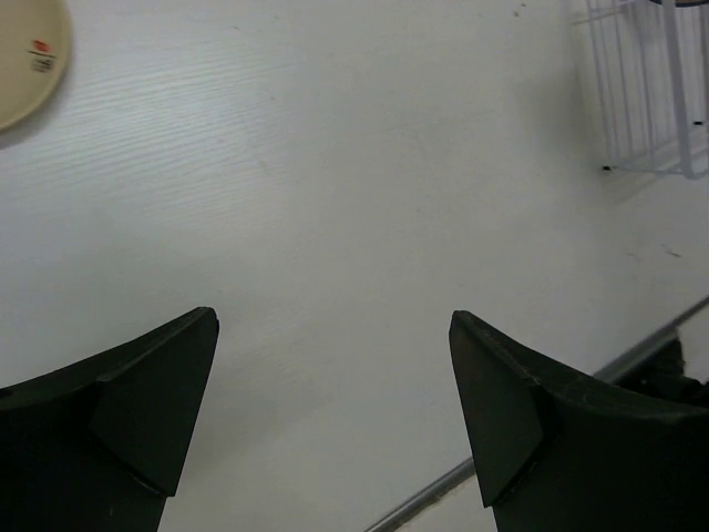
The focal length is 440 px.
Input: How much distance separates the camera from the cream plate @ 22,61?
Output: about 11 inches
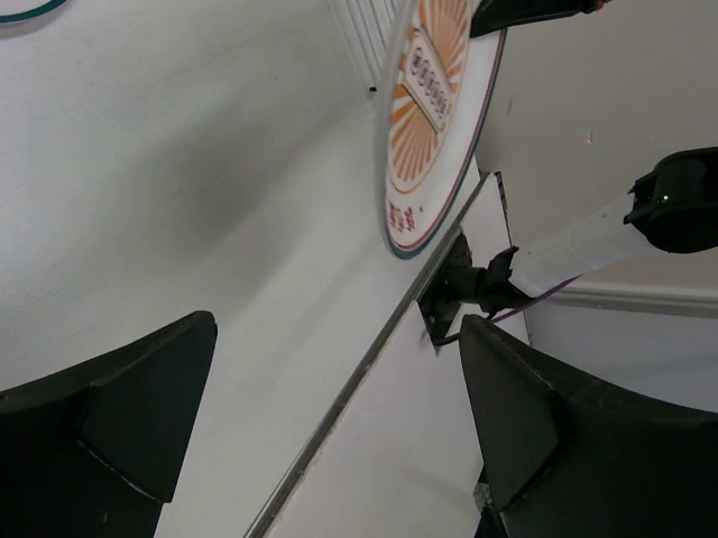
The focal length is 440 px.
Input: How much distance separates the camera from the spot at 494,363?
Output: about 4 inches
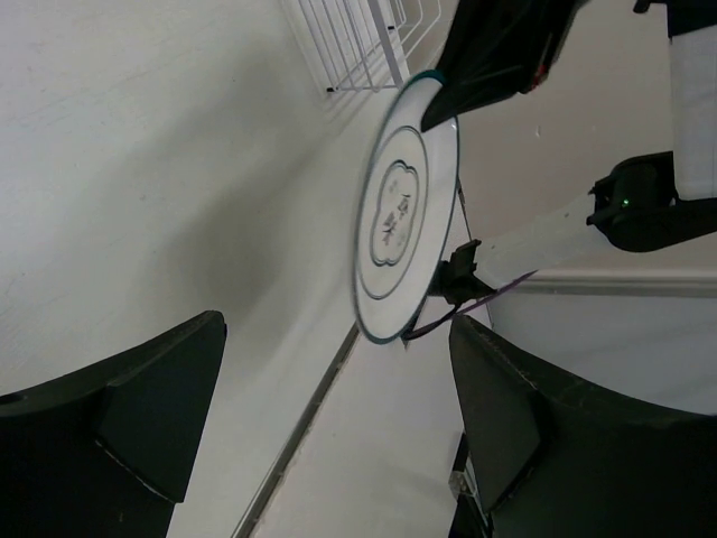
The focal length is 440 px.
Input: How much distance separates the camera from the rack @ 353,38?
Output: about 24 inches
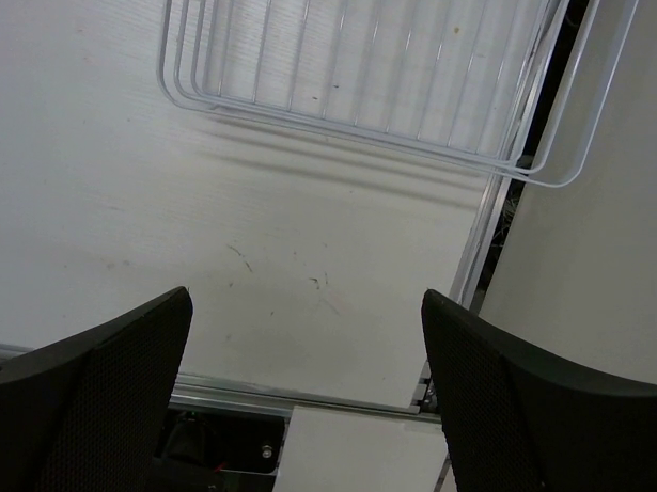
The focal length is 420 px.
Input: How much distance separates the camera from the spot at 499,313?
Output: about 18 inches
